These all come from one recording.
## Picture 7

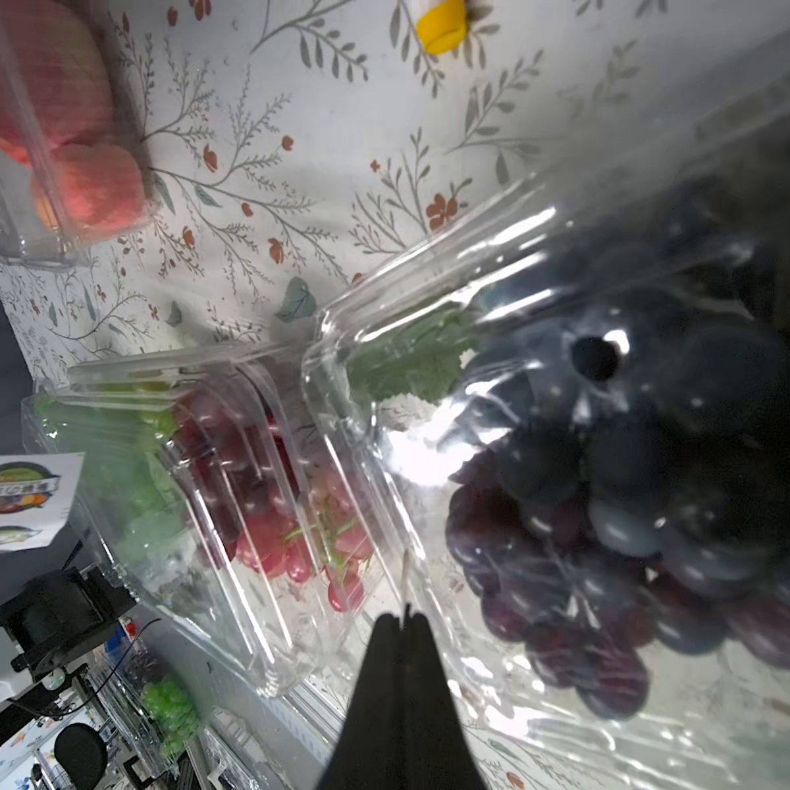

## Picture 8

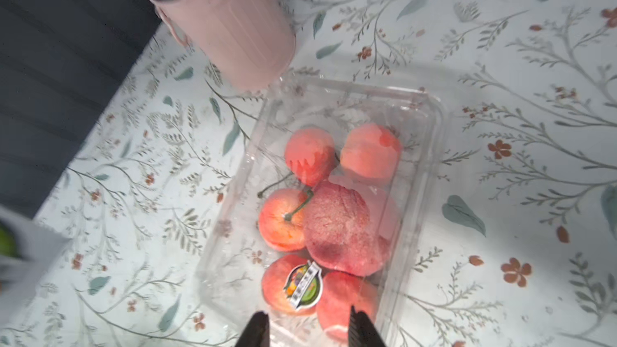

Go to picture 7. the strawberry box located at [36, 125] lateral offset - left: 18 cm
